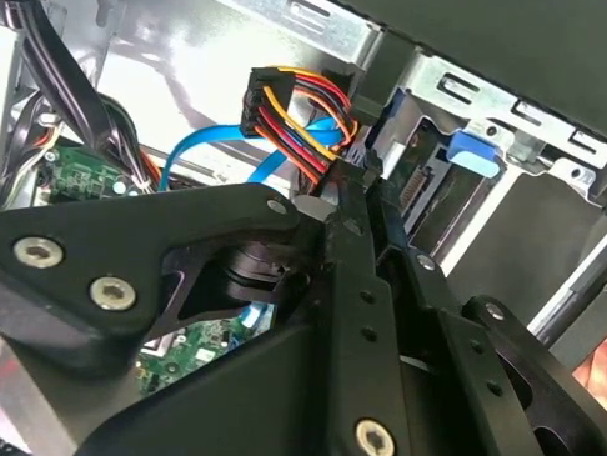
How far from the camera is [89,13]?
22.6cm

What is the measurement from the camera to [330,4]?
0.125 metres

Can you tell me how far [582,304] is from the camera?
6.96 inches

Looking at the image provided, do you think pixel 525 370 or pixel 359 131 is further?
pixel 359 131

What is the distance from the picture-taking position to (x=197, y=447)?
62mm

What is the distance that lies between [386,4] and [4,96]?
0.108m

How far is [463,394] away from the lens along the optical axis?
3.28 inches

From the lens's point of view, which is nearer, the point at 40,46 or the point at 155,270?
the point at 155,270

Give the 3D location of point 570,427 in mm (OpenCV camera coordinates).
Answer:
(53, 40, 96)

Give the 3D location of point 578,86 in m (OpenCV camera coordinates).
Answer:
(0.077, -0.039, 0.133)

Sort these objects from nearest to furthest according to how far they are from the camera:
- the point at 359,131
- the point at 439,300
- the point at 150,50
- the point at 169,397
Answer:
the point at 169,397
the point at 439,300
the point at 359,131
the point at 150,50

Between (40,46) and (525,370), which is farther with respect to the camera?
(40,46)

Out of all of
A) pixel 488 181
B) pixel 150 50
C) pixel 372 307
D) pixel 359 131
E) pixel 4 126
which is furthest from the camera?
pixel 150 50

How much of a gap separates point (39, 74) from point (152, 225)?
12.0 cm

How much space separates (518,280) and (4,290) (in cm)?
21.9

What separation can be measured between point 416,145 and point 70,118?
0.425ft

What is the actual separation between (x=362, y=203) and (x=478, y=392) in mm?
71

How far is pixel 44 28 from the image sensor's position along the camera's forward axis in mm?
163

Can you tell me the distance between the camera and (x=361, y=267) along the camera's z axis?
11.0 centimetres

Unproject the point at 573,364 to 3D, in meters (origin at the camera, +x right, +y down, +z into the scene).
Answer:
(0.106, 0.053, 0.188)

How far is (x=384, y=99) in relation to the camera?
138mm

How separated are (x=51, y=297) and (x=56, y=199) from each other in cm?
28.2

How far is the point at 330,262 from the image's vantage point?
10.7 centimetres
